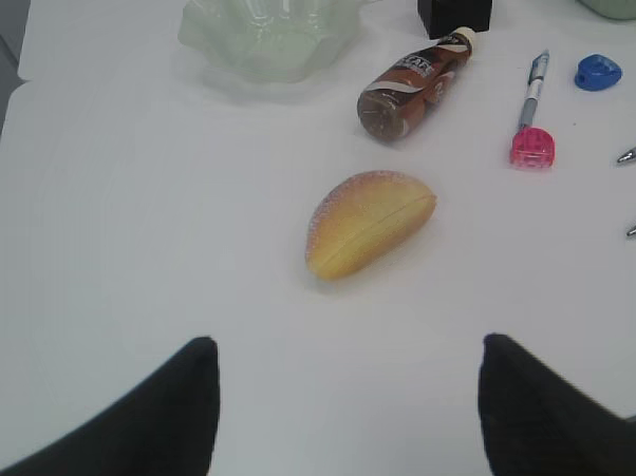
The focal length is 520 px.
Q: how far do the fingers have to go forward to get to the bottle at pixel (393,105)
Round it.
A: 38 centimetres
Q: The bottle at pixel (393,105) sits on which side of the fingers, left or right?
A: right
Q: Teleop question: on the wrist feed, do I drive up or down to aim at the bottle at pixel (393,105)?
A: up
